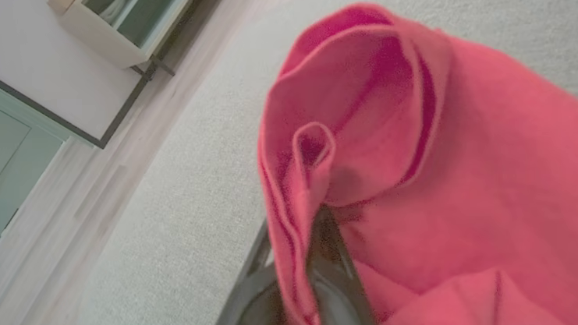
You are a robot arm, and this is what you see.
From the camera, how far is point (6, 60) in m? Roughly is fine.
1.72
Distance of point (187, 136) from the lens in m? Roughly is fine.
0.45
Hey, which is nearer the camera, point (465, 143) or point (123, 259)?
point (465, 143)
